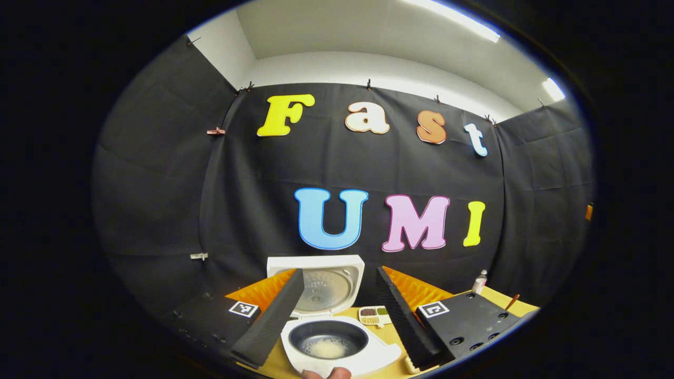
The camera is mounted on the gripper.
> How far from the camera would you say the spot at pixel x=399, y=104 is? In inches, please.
~33.5 inches.
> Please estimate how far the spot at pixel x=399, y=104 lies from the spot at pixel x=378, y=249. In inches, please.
~36.8 inches.
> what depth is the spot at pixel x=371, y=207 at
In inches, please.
~29.4 inches.
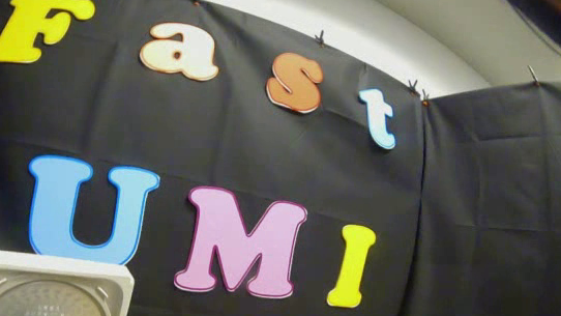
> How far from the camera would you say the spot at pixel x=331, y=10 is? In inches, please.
~61.5 inches.
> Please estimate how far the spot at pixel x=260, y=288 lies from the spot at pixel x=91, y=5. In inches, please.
~43.9 inches.
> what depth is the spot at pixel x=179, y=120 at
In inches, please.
~34.9 inches.
